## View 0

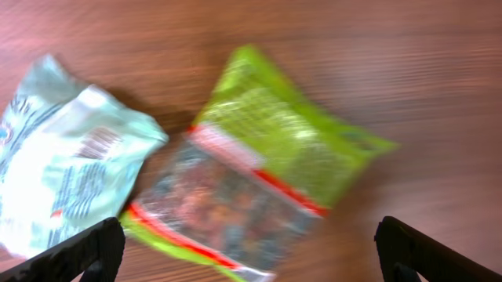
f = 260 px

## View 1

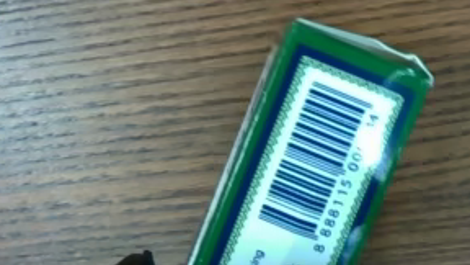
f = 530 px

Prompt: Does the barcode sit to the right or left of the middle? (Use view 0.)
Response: Left

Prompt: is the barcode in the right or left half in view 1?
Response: Right

